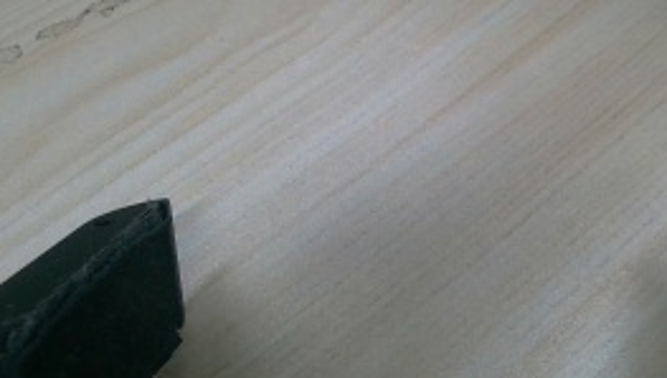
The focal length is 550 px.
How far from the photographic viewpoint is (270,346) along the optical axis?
0.103m

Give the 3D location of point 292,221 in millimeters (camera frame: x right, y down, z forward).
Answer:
(-8, 7, 113)

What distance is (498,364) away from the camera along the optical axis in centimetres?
9.5

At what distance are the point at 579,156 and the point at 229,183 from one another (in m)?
0.074

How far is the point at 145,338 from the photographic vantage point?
0.082 m

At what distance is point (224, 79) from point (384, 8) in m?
0.042

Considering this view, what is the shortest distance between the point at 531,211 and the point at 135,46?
10.1cm

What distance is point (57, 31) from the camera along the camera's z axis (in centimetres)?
14.5

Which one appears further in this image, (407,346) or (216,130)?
(216,130)

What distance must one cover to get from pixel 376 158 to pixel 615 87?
5.6cm

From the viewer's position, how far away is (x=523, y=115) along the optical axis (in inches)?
4.58

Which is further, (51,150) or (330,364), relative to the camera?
(51,150)

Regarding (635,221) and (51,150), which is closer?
(635,221)

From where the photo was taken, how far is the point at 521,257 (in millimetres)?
103

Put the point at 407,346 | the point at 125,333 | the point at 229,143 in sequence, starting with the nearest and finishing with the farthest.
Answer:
1. the point at 125,333
2. the point at 407,346
3. the point at 229,143

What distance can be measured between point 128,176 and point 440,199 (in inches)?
2.63

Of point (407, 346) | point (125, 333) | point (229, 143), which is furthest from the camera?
point (229, 143)

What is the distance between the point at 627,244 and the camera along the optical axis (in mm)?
101

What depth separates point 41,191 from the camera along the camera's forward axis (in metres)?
0.124

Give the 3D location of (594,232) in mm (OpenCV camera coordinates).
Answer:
(51, 9, 103)

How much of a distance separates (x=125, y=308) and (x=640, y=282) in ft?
0.287

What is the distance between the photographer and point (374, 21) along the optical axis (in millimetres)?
133

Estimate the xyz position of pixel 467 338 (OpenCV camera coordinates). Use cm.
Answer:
(2.4, 2.7, 9.8)
